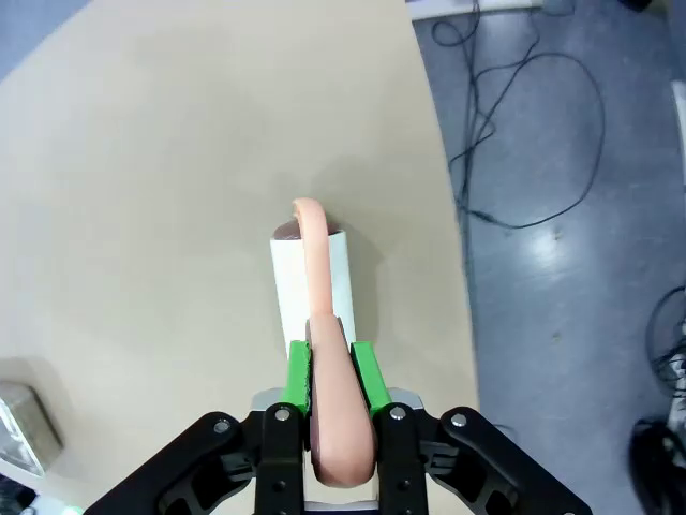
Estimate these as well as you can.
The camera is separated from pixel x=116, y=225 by twenty-eight centimetres.
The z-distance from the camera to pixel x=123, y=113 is twenty-six centimetres.
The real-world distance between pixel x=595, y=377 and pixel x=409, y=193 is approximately one hundred thirty-two centimetres.
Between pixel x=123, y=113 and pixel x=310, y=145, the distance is sixteen centimetres.
